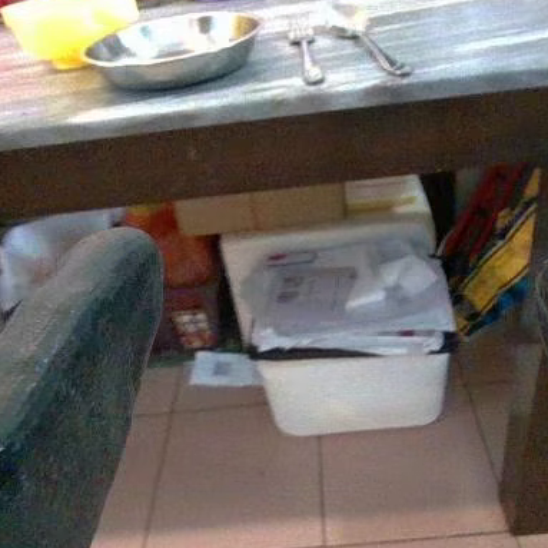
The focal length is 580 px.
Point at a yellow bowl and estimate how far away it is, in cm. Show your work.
Position in the image: (56, 29)
Endpoints: (18, 39), (136, 19)
Size in the image = sqrt((136 - 18)^2 + (39 - 19)^2) = 120 px
Physical size ≈ 11.3 cm
Distance from the camera = focal length * physical size / size in the image = 580 * 11.3 / 120 = 54.6 cm
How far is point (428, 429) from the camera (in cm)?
102.5
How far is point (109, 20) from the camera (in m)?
0.53
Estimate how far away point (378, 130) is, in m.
0.47
